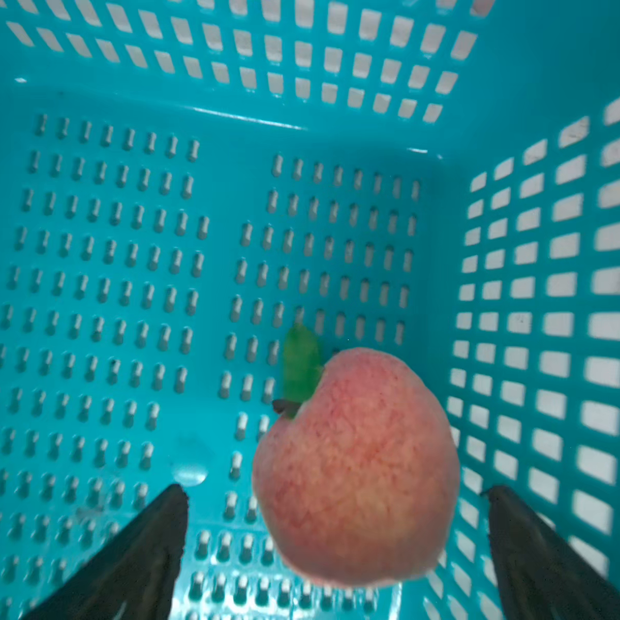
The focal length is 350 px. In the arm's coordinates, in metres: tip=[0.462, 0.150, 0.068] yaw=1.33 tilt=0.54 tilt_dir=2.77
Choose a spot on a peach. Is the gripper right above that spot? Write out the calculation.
Peach: at (355, 472)
Spot straight below the gripper: (333, 506)
Offset right in the picture: about 0.006 m
Offset up in the picture: about 0.011 m
Picture right, in the arm's axes = (cos(yaw), sin(yaw)) = (cos(1.33), sin(1.33)) = (0.238, 0.971)
Picture up, in the arm's axes = (-sin(yaw), cos(yaw)) = (-0.971, 0.238)
Move = offset right * picture right + offset up * picture up = 0.006 * (0.238, 0.971) + 0.011 * (-0.971, 0.238) = (-0.009, 0.008) m
Target = tip + move = (0.462, 0.150) + (-0.009, 0.008) = (0.453, 0.158) m
Distance to move = sqrt((-0.009)^2 + 0.008^2) = 0.012 m
Lined up (within 0.02 m)? 0.012 < 0.02, so yes
